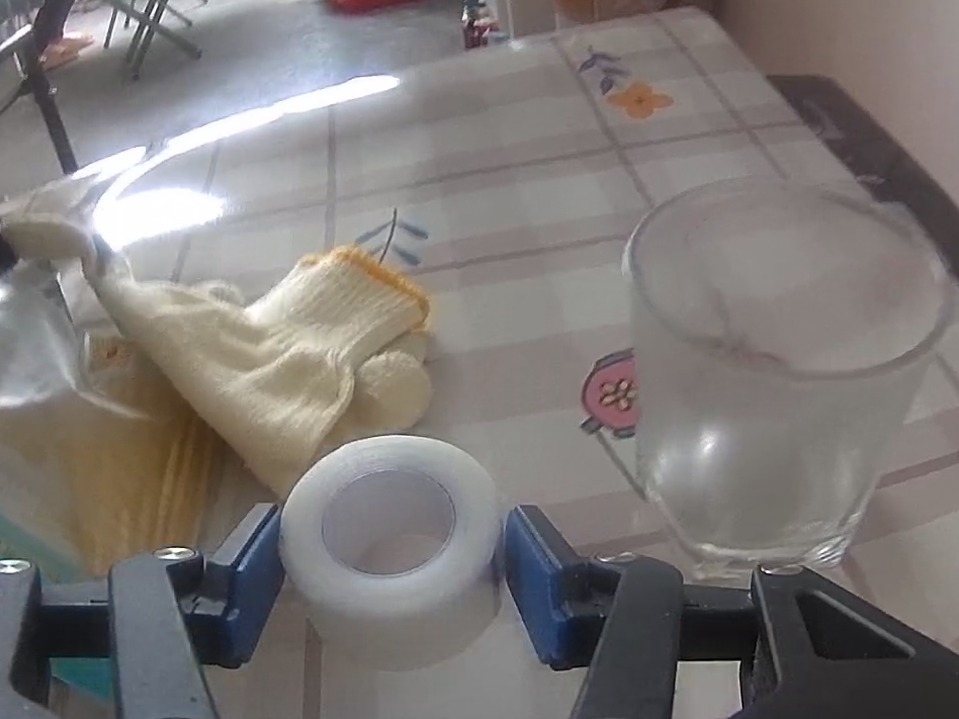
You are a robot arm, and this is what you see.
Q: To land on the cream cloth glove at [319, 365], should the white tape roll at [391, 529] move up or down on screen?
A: up
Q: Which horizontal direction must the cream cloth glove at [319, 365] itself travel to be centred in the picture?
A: right
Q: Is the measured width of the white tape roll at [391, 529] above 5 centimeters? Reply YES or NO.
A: NO
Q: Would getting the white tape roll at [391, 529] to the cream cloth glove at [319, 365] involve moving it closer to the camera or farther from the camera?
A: farther
